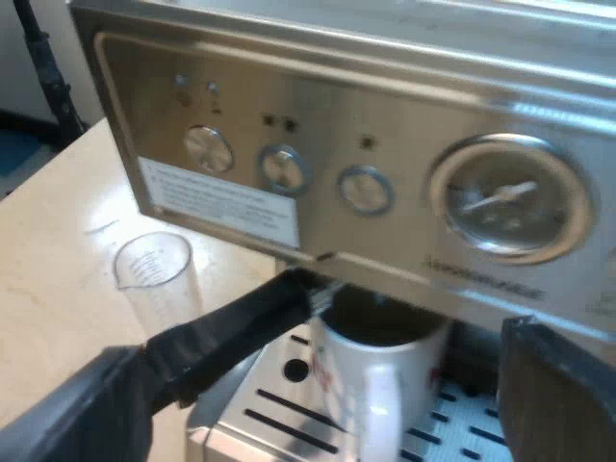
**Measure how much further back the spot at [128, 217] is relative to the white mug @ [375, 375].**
11.7 inches

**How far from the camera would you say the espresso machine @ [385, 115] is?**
6.6 inches

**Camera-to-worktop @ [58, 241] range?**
22.6 inches

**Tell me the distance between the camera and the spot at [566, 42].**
5.9 inches

